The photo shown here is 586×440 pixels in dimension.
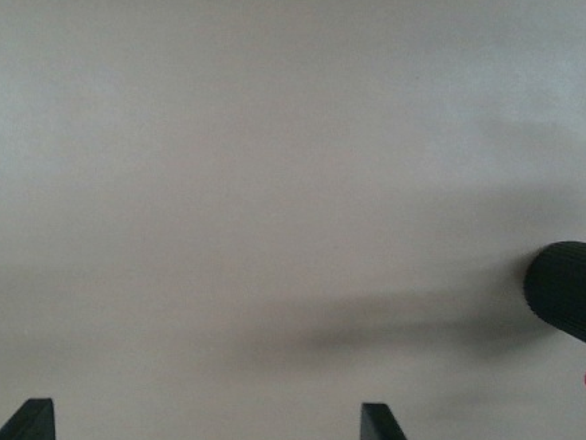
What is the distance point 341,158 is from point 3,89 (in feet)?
1.21

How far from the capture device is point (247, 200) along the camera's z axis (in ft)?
1.85

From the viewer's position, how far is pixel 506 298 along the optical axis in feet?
1.98

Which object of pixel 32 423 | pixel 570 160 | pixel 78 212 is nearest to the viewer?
pixel 32 423

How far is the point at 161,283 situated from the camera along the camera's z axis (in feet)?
1.85

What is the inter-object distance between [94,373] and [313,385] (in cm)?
24.9

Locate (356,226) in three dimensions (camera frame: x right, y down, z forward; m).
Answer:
(0.068, 0.007, 0.577)

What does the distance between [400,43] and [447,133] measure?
10.8 cm

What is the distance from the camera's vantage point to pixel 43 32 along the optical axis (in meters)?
0.52

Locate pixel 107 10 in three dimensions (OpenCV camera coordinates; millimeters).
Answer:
(-194, -220, 527)

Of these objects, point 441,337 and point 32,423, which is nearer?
point 32,423

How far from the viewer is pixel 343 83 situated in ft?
1.83

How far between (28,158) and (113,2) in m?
0.19

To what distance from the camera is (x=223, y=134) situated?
553mm

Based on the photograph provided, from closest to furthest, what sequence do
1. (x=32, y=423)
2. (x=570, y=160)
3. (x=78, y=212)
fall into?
(x=32, y=423)
(x=78, y=212)
(x=570, y=160)

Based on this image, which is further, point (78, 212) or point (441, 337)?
point (441, 337)

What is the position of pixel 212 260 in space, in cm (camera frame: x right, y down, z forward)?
(-8.9, 4.5, 56.6)

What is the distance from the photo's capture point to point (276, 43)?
21.55 inches

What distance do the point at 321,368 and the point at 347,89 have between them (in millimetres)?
310

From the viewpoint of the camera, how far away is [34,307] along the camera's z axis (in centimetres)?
55.4

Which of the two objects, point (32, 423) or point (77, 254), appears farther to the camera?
point (77, 254)

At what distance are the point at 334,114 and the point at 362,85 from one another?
0.140 ft

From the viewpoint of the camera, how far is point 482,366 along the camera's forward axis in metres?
0.61
